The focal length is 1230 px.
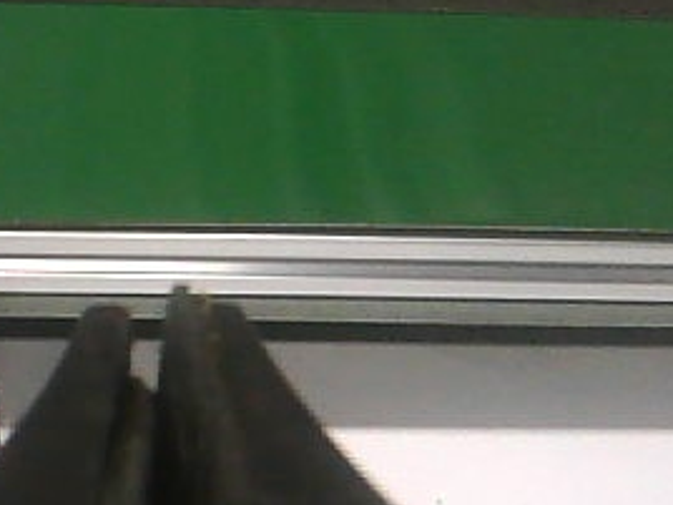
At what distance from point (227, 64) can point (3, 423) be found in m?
0.142

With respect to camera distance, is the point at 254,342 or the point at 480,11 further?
the point at 480,11

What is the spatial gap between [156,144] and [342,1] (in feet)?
0.578

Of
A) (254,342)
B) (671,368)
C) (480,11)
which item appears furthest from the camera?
(480,11)

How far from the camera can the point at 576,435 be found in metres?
0.398

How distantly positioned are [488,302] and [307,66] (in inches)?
4.37

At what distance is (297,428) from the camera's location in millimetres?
96

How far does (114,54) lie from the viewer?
1.355ft

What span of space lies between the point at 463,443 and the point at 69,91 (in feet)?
0.534

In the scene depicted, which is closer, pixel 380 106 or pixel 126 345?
pixel 126 345

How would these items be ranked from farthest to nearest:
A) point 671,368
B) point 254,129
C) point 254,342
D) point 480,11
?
point 480,11
point 671,368
point 254,129
point 254,342

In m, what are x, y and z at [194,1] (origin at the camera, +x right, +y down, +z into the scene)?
(-0.058, -0.104, 0.502)

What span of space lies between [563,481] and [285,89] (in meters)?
0.146

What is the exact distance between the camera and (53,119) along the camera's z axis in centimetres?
37.1

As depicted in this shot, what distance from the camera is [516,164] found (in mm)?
383

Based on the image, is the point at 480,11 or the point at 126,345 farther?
the point at 480,11

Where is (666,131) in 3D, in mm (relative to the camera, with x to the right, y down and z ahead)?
(106, -40, 417)

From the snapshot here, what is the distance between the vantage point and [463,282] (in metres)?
0.358

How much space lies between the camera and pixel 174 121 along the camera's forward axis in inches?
14.91

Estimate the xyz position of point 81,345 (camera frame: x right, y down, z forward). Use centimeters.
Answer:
(-2.3, 0.9, 11.3)

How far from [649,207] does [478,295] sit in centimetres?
5.7

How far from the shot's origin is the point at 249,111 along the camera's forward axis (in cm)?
39.1

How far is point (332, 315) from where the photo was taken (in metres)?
0.359
